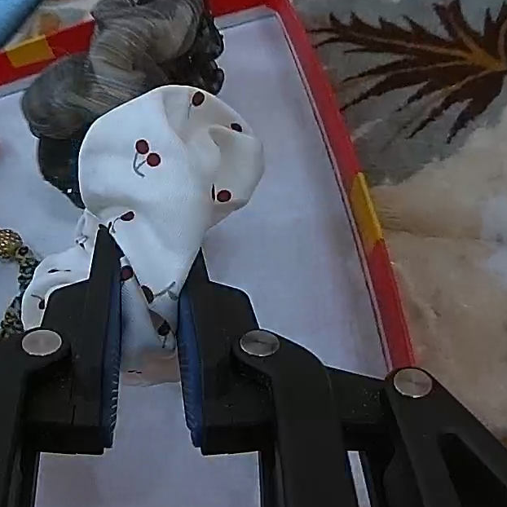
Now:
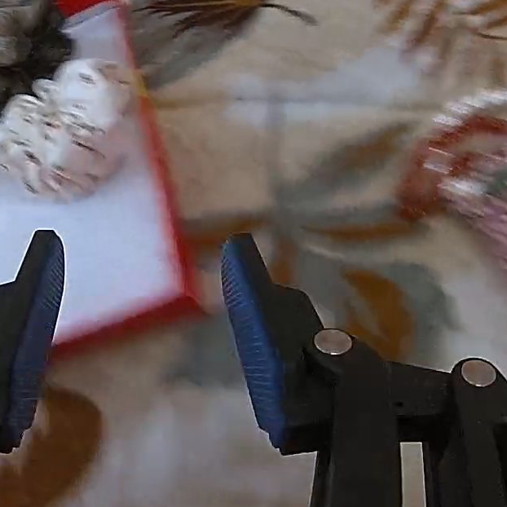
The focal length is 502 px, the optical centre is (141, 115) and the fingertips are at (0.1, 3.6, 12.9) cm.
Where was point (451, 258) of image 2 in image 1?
out of view
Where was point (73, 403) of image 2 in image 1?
out of view
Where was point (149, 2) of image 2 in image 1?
[325, 22]
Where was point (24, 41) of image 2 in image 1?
[156, 77]
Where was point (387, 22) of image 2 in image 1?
out of view
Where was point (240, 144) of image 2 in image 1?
[498, 317]
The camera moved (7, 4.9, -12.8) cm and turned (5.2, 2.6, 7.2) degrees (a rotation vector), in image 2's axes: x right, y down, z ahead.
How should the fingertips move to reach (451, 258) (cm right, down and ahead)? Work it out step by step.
Same point in image 1: out of view, so can't triangulate
Depth: about 17.0 cm
Right of the camera: about 12.7 cm
Down from the camera: about 5.8 cm
From the fingertips = (right, down, depth) - fingertips = (12.7, 5.8, 17.0) - (0.1, 3.6, 12.9) = (12.6, 2.2, 4.1) cm
Between the fingers? no
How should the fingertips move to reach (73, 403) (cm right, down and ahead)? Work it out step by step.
Same point in image 1: out of view, so can't triangulate
Depth: about 19.6 cm
Right of the camera: about -3.0 cm
Down from the camera: about 12.8 cm
From the fingertips = (right, down, depth) - fingertips = (-3.0, 12.8, 19.6) - (0.1, 3.6, 12.9) = (-3.1, 9.2, 6.7) cm
Between the fingers? no
